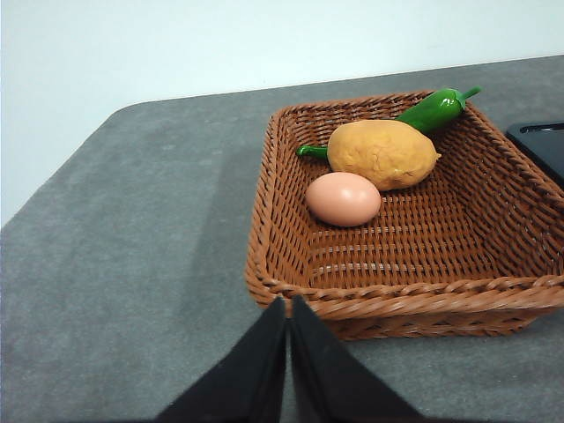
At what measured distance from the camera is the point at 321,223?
1.084 feet

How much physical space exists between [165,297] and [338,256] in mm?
132

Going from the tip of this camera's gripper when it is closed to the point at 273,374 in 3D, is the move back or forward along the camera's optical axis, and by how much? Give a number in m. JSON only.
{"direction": "back", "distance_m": 0.030}

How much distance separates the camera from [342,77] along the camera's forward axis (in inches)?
27.40

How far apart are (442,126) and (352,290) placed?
0.812 feet

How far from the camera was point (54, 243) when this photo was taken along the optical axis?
1.206 feet

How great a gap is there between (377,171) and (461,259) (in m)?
0.096

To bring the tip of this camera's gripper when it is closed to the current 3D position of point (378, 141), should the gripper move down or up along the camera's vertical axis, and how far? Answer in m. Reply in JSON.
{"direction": "up", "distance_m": 0.088}

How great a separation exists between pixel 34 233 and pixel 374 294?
1.121 feet

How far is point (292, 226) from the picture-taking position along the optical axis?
29.8 centimetres

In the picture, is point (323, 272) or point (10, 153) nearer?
point (323, 272)

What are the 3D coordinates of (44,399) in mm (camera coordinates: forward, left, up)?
(234, 143, -110)

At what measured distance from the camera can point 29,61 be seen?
0.656 metres

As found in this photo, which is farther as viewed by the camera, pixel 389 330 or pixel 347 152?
pixel 347 152

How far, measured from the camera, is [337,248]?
306 millimetres

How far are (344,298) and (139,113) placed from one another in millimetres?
576

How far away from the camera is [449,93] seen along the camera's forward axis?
37.0 centimetres

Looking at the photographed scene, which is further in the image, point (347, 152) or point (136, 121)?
point (136, 121)

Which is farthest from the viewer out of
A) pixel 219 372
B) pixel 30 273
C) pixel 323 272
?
pixel 30 273

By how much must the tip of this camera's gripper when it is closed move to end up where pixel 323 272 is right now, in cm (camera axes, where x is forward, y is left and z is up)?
(16.4, -2.4, -1.4)

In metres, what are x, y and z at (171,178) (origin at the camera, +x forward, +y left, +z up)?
(0.452, 0.132, 0.038)

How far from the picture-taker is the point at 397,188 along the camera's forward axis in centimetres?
34.7

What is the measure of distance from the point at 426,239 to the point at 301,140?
0.597 ft

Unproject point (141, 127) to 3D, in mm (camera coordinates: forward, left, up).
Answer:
(606, 222, 128)

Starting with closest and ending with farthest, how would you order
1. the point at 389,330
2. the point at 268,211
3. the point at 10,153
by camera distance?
the point at 389,330 < the point at 268,211 < the point at 10,153

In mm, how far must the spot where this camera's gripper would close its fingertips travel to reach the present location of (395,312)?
86

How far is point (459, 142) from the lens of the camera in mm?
368
